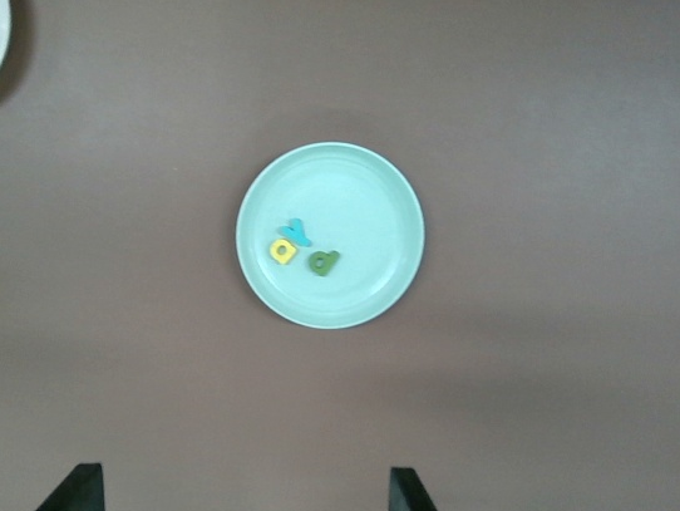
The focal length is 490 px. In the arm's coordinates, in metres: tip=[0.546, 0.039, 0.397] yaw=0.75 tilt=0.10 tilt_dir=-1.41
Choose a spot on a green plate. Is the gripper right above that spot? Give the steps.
Green plate: pixel (363, 199)
Spot straight below the gripper: (289, 283)
Error right in the picture ≈ 0.081 m
Error up in the picture ≈ 0.093 m
Picture right, in the arm's axes = (cos(yaw), sin(yaw)) = (cos(0.75), sin(0.75)) = (0.732, 0.682)
Picture up, in the arm's axes = (-sin(yaw), cos(yaw)) = (-0.682, 0.732)
Move = error right × picture right + error up × picture up = 0.081 × (0.732, 0.682) + 0.093 × (-0.682, 0.732) = (-0.004, 0.123) m
New position = tip + move = (0.546, 0.039) + (-0.004, 0.123) = (0.542, 0.162) m
Length of the move = √((-0.004)² + 0.123²) = 0.123 m
Lined up (within 0.02 m)? 0.123 ≥ 0.02, so no
